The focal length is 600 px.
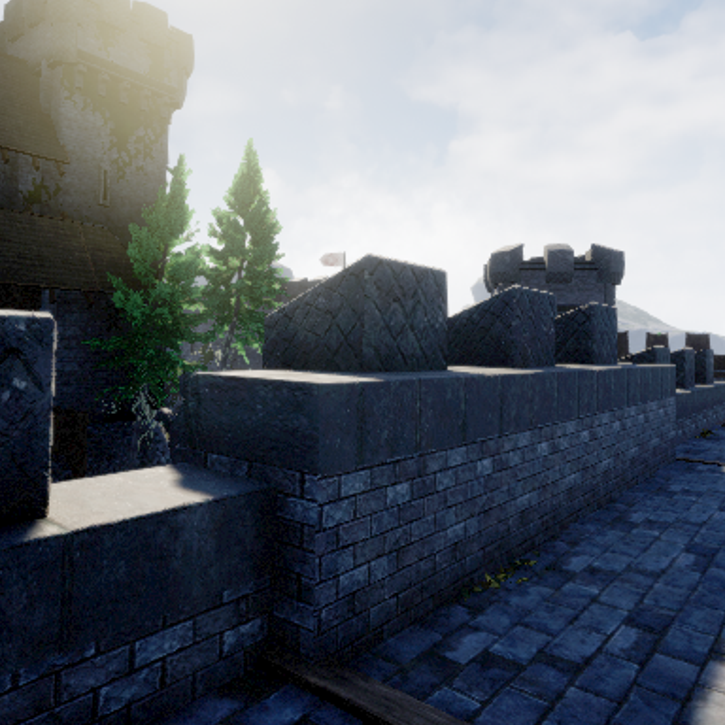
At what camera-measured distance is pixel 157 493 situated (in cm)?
338

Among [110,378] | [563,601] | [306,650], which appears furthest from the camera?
[110,378]

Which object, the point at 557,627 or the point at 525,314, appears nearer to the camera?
the point at 557,627

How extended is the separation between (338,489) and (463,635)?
1.46 meters

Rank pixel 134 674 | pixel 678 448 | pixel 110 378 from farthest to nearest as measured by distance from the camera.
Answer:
pixel 110 378 > pixel 678 448 > pixel 134 674

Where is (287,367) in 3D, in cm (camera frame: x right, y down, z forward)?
(-71, 3, 550)

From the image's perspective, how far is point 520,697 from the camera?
3588 millimetres

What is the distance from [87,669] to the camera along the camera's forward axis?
2771 mm

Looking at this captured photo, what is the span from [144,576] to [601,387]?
6.46 m

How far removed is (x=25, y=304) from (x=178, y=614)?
2301cm

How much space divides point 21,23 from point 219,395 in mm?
32885

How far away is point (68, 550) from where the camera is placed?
104 inches

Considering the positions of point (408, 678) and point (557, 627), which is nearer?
point (408, 678)

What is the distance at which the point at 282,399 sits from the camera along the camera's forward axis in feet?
12.2

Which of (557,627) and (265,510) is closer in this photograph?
(265,510)

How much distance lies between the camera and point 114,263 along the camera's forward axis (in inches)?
1015

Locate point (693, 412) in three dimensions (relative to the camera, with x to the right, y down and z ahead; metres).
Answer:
(7.48, 1.08, 14.86)

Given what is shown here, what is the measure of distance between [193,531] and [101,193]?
28.6 metres

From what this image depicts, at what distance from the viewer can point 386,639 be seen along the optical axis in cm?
413

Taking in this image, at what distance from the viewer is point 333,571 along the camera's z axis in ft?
12.2

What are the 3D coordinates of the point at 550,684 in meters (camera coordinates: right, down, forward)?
(1.06, 1.85, 3.78)

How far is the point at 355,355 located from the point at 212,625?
2383mm

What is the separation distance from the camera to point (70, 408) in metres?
21.9
